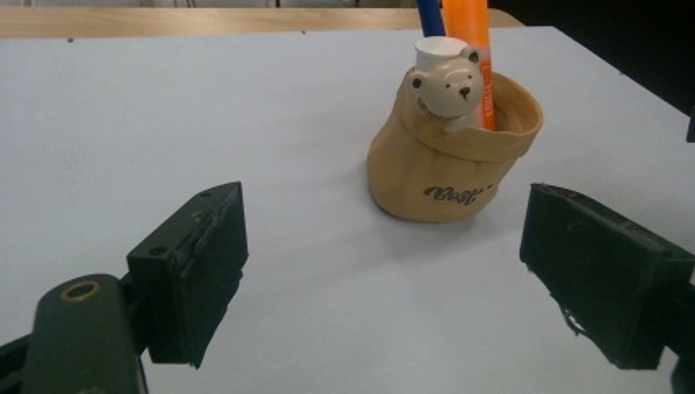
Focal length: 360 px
pixel (x=395, y=265) depth beyond pixel (x=669, y=339) (inches) ... 5.5
deeper of pixel (x=189, y=23) and pixel (x=390, y=186) ... pixel (x=189, y=23)
camera-to-pixel (x=517, y=360) distance (inches) ... 7.1
pixel (x=390, y=181) or pixel (x=494, y=143) farther away ... pixel (x=390, y=181)
pixel (x=517, y=360) → pixel (x=669, y=339) length (inches) ... 5.2
